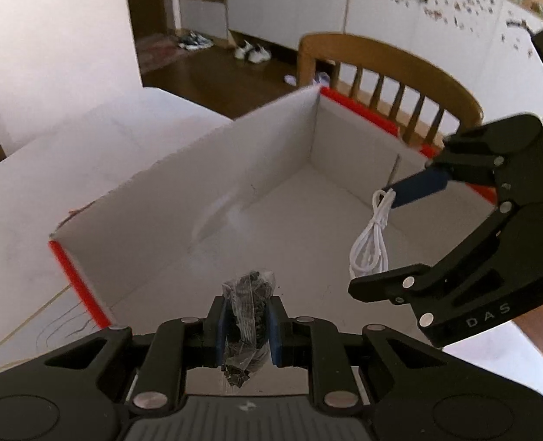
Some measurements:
> Point (390,6) from point (169,108), distance (inches)? Reply in plain English.
As the crow flies, point (390,6) to point (169,108) is 60.7 in.
> Camera-to-point (169,108) range (inches)? Reply in plain English.
Looking through the camera, point (169,108) is about 17.9 in away.
> Length of the straight line joining point (324,188) and point (242,360) (inches)? Reply in plain English.
The vector from point (324,188) to point (242,360) has a length of 10.2 in.
> What is the depth value of point (242,360) (inches)? Reply in plain English.
By my estimate, point (242,360) is 5.1 in from the camera.
> Say which is more distant from the camera: point (237,264) or point (390,6). Reply in plain English.
Of the pair point (237,264) and point (390,6), the one farther out is point (390,6).
> Report the depth value at point (394,255). Give it in inches. Reply in plain English.
Seen from the camera, point (394,255) lies at a depth of 12.6 in.
